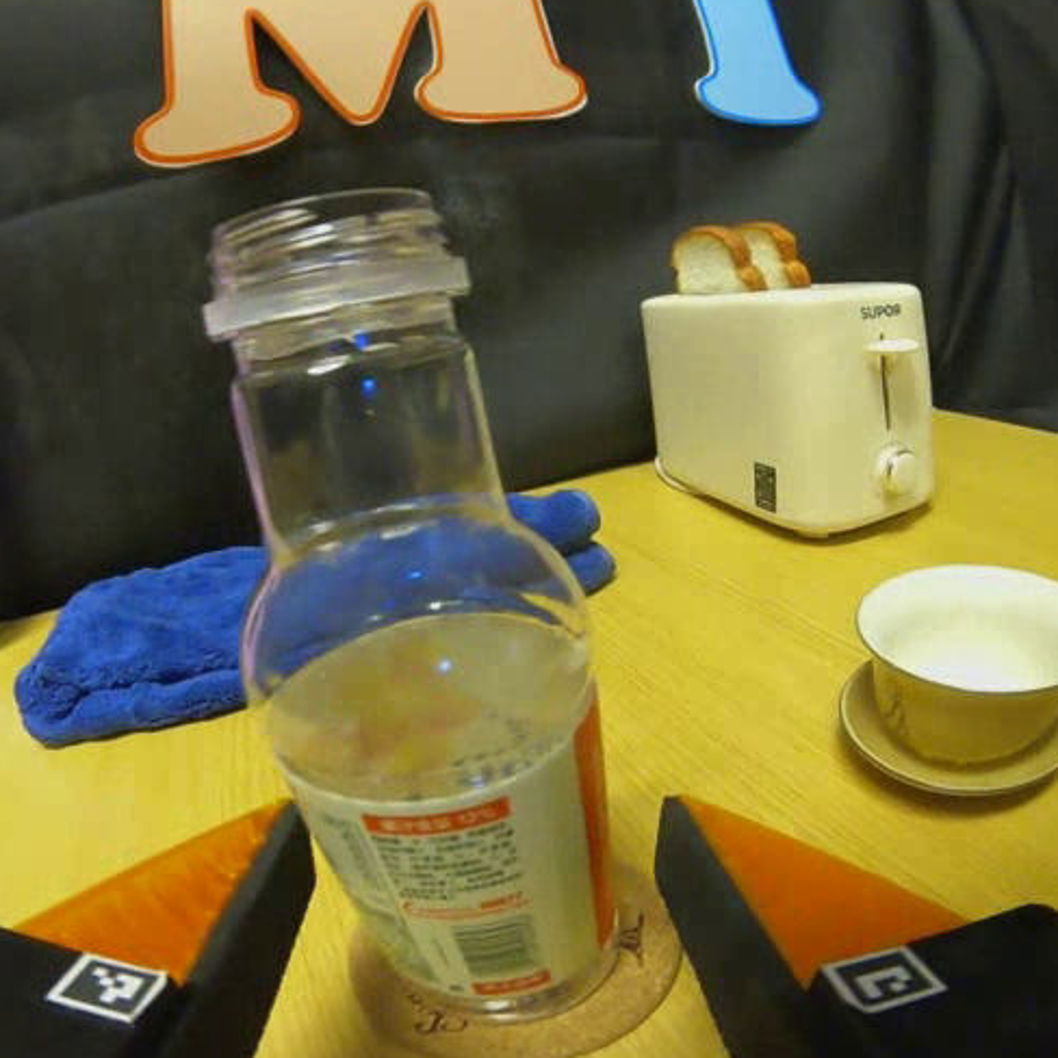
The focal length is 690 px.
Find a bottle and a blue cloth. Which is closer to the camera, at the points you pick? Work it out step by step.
Bottle: pixel (419, 679), depth ≈ 9.3 cm
Blue cloth: pixel (139, 657), depth ≈ 31.1 cm
Compare the depths: 9.3 < 31.1
Answer: bottle
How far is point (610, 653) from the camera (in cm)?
30.5
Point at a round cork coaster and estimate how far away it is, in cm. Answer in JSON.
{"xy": [439, 1033], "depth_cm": 12.0}
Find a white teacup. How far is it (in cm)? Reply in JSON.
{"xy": [987, 636], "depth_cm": 20.4}
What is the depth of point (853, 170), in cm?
53.3
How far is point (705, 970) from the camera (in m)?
0.096
